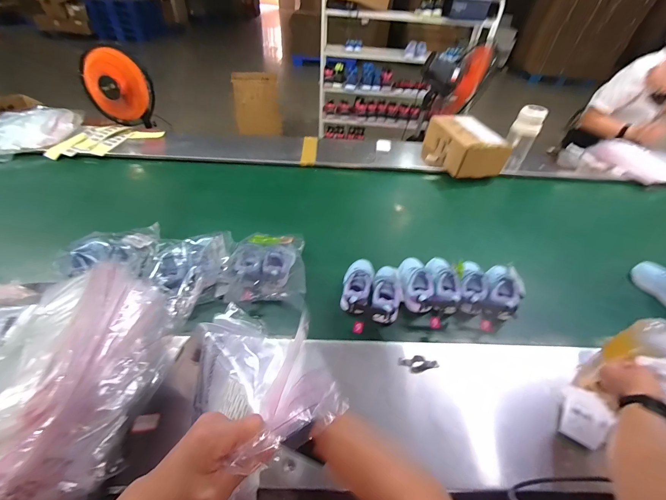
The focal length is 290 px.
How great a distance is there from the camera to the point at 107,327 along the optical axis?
15.35 inches

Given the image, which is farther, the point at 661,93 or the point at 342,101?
the point at 342,101

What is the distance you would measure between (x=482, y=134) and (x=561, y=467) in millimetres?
1086

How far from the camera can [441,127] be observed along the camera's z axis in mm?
1187

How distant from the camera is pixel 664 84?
1.300m

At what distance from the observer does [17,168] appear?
42.47 inches

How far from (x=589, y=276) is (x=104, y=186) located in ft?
5.402

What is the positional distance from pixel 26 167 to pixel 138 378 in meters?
1.201

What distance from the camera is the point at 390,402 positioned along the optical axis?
54.0 cm

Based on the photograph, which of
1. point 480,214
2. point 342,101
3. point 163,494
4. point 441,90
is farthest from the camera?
point 342,101

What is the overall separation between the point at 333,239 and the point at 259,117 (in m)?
1.683

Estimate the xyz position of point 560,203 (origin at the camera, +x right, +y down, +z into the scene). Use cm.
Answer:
(81.6, -16.7, 105.2)

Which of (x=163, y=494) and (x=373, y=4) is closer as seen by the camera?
(x=163, y=494)

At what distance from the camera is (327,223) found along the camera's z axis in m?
1.270

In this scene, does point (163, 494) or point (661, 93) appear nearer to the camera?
point (163, 494)

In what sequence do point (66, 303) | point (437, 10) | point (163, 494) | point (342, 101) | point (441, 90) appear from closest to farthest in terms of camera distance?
1. point (163, 494)
2. point (66, 303)
3. point (441, 90)
4. point (437, 10)
5. point (342, 101)

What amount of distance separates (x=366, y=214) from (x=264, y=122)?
1.680 m

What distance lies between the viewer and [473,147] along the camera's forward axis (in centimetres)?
102.6

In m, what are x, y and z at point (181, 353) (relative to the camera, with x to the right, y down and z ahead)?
(-0.238, 0.162, 0.461)

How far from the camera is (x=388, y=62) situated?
2015mm

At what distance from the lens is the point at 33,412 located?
302 millimetres

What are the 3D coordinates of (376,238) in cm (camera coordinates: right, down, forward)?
(19.1, -5.1, 129.1)

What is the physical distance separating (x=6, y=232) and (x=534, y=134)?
1761mm
